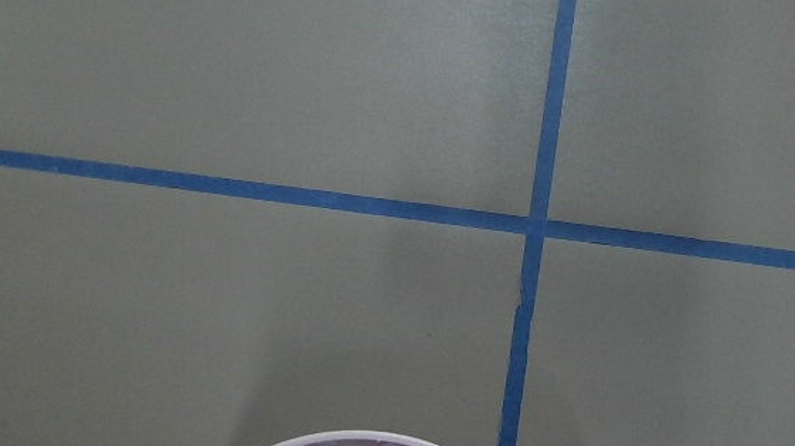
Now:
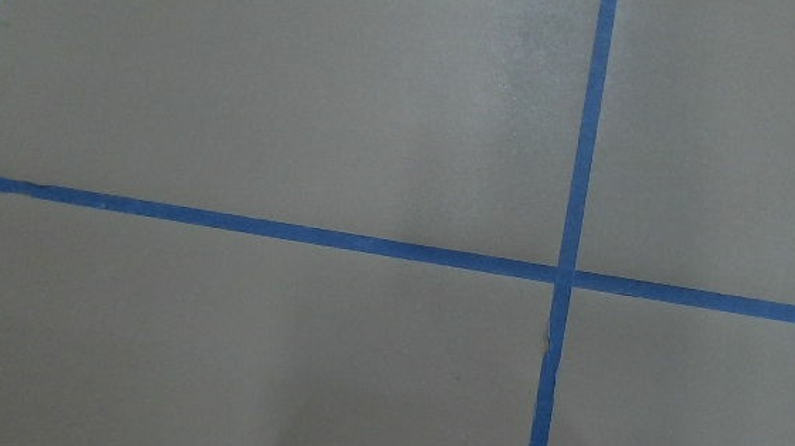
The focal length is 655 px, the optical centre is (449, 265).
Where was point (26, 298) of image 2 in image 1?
out of view
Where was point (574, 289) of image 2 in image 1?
[547, 239]
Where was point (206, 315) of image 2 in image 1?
[166, 278]
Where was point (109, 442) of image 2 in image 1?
[72, 412]
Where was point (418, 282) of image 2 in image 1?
[385, 237]
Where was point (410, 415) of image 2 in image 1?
[380, 374]
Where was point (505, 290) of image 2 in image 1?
[475, 243]
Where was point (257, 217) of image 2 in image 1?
[216, 175]
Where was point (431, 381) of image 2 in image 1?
[401, 339]
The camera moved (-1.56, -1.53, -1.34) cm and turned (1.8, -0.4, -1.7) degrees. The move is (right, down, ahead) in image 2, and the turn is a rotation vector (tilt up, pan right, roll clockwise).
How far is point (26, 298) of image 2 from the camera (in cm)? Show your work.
Match in image 1: out of view, so can't triangulate
Estimated depth: about 40.5 cm
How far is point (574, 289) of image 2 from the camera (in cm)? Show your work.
Match in image 1: (547, 239)
Lens distortion: small
With the camera's turn undone = (547, 239) rotated by (-1.8, 0.4, 1.7) degrees = (552, 263)
Shift in y = 263 - 289 = -26 px
Pixels from centre = 263 - 265 = -2 px
Depth = (focal length * move down - pixels from centre * move ahead) / shift = (655 * (-1.53) - (-2) * (-1.34)) / (-26) = (-1002.15 - 2.68) / (-26) = -1004.83 / (-26) = 38.6 cm
